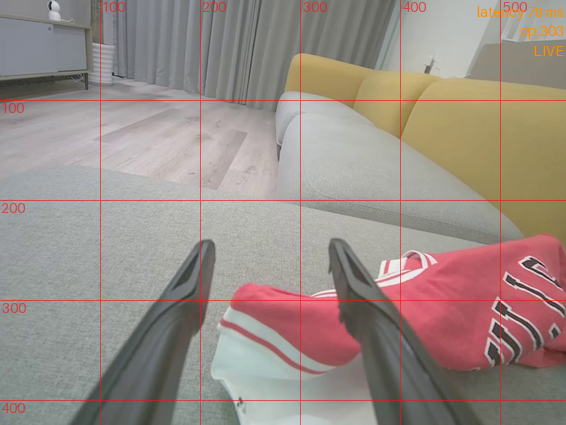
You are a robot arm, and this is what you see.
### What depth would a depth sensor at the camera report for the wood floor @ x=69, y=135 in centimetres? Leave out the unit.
146.0

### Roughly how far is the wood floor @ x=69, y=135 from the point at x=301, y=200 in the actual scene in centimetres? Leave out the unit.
147.1

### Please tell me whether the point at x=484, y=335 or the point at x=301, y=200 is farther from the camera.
point at x=301, y=200

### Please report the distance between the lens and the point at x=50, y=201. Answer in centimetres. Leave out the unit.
30.2

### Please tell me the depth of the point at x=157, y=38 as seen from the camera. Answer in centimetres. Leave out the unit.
328.0

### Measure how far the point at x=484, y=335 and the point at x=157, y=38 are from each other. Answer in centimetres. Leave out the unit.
404.2

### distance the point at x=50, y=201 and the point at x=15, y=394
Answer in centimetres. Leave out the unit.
22.9

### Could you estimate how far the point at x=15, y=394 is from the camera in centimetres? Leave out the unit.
13.7

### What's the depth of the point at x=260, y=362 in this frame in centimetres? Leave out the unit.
15.8

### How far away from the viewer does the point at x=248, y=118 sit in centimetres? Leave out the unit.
283.2

